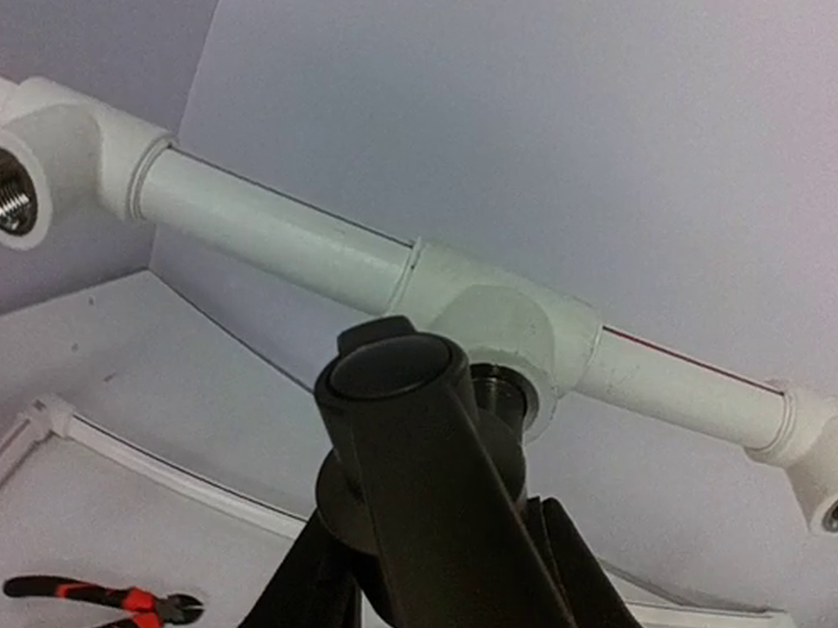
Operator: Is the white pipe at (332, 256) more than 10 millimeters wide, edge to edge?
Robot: yes
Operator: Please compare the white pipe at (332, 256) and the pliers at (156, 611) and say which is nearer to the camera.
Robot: The white pipe is the nearer one.
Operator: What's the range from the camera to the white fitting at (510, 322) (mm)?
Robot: It's 148 millimeters away.
